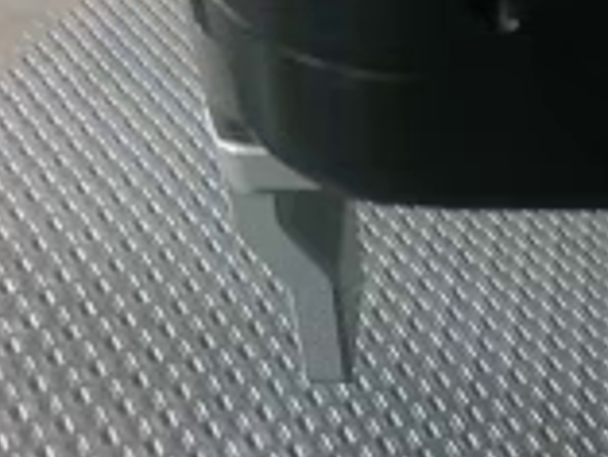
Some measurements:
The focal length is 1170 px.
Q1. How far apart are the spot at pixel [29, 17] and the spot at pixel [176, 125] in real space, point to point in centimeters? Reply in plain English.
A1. Straight line: 15.3 cm.

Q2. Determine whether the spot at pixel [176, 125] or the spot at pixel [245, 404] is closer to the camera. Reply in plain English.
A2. The spot at pixel [245, 404] is closer to the camera.

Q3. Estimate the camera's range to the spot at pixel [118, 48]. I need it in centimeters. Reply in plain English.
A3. 83.2 cm.

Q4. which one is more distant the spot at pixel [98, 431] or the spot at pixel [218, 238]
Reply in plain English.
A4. The more distant is the spot at pixel [218, 238].

